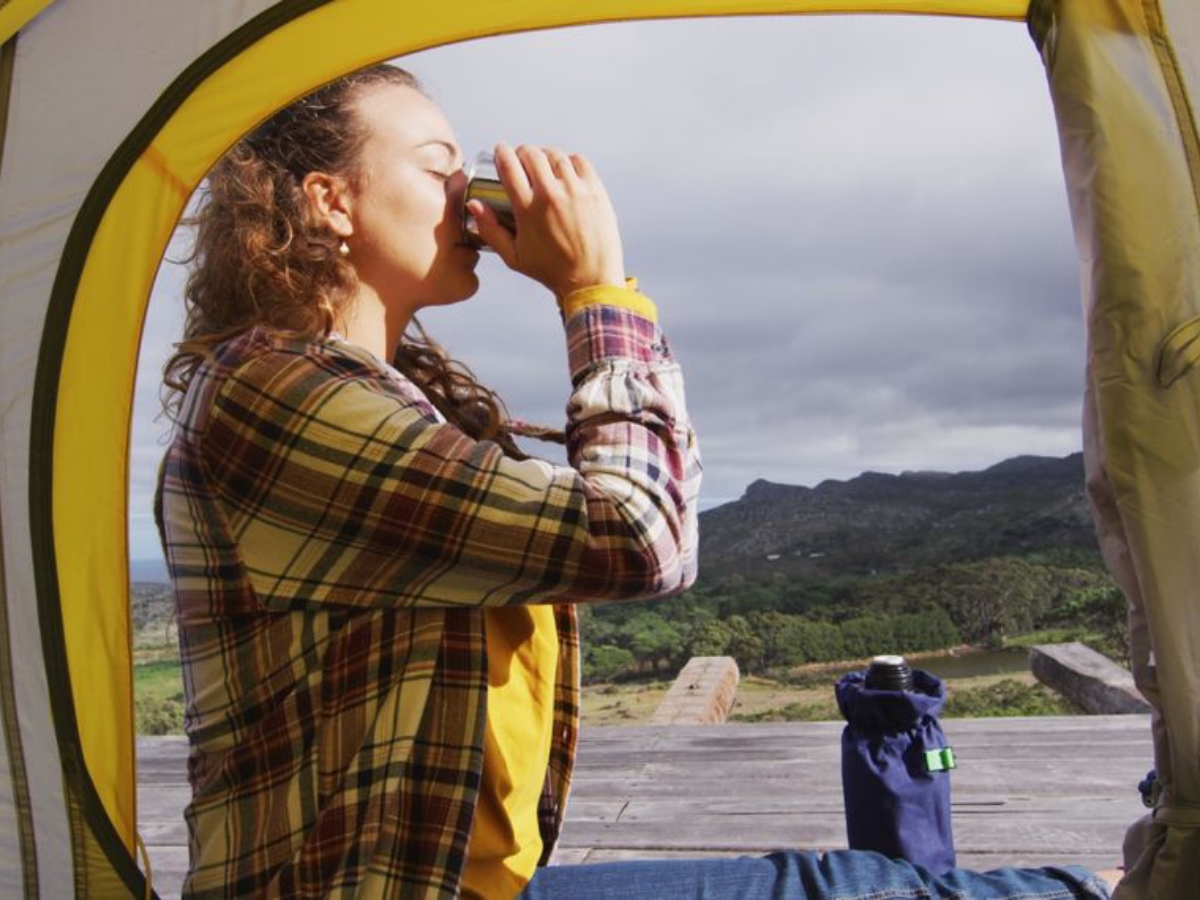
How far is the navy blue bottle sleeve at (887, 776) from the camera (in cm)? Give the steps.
Edges: (888, 655), (905, 861)
Actual span ≈ 30.3 cm
Apparent span = √((905 − 888)² + (861 − 655)²) = 207 px
Focal length ≈ 1180 px
Distance = focal length × actual span / apparent span = 1180 × 30.3 / 207 = 172.7 cm
